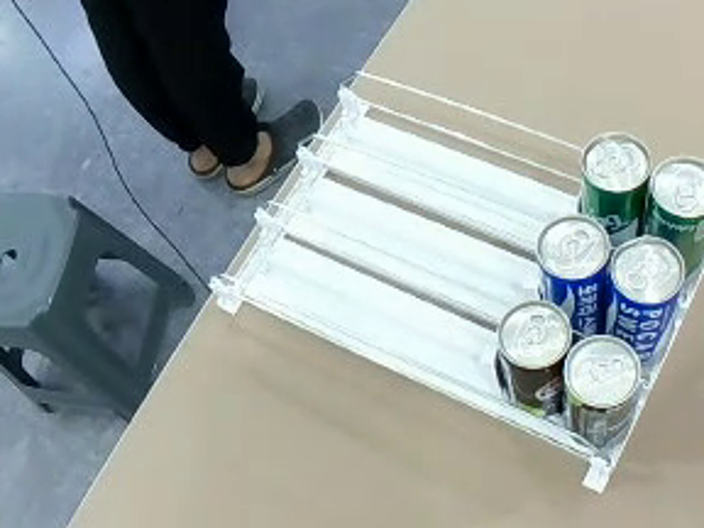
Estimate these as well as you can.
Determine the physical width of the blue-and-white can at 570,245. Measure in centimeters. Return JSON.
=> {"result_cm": 4.4}
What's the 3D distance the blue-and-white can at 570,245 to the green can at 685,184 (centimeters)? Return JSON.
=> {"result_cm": 9.7}
